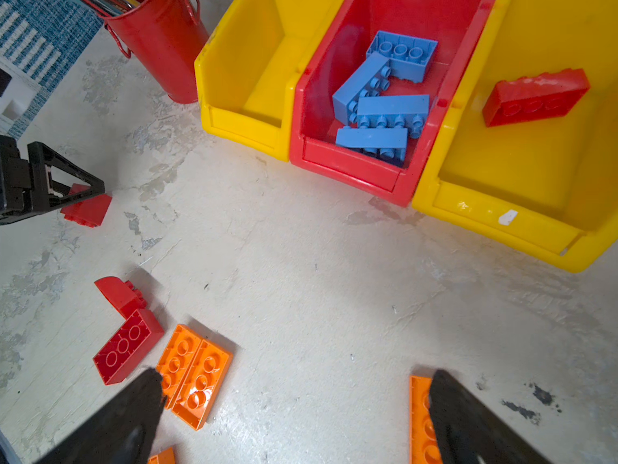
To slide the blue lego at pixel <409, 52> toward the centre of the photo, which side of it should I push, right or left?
Right.
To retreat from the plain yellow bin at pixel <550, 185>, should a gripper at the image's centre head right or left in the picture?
Left.
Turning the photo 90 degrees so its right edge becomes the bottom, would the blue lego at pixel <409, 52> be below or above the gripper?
Below.
